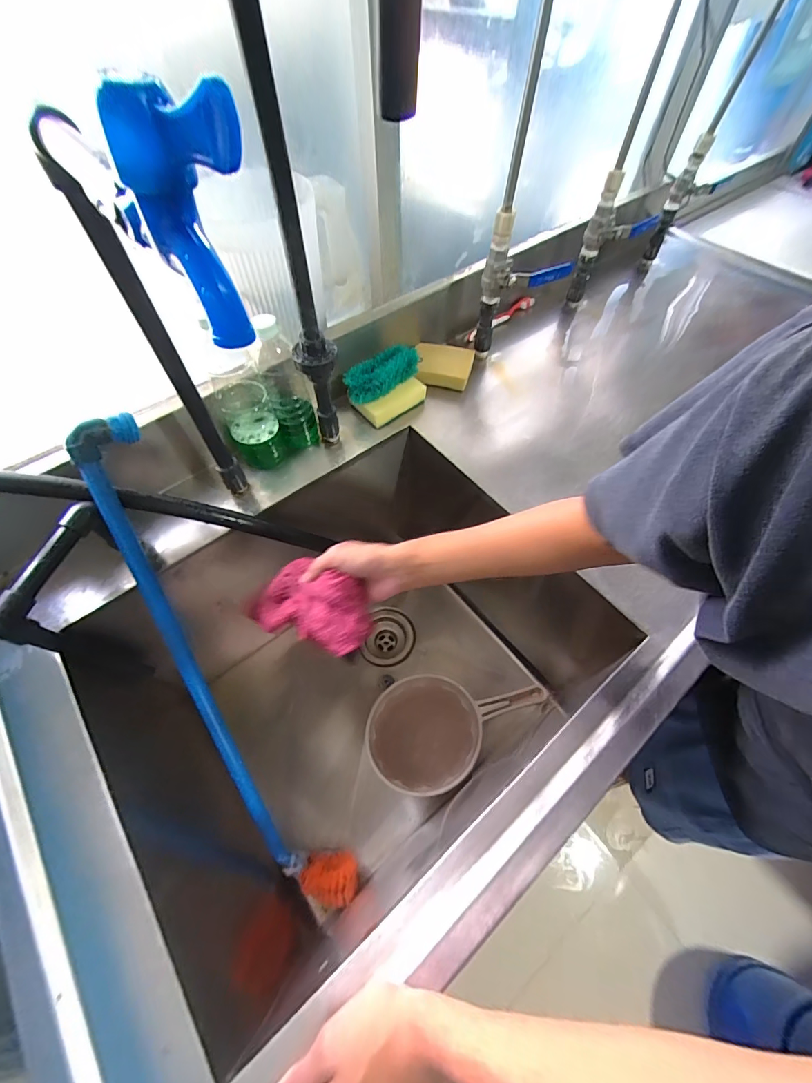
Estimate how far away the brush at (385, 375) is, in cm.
60.4
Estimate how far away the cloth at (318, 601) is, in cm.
46.9
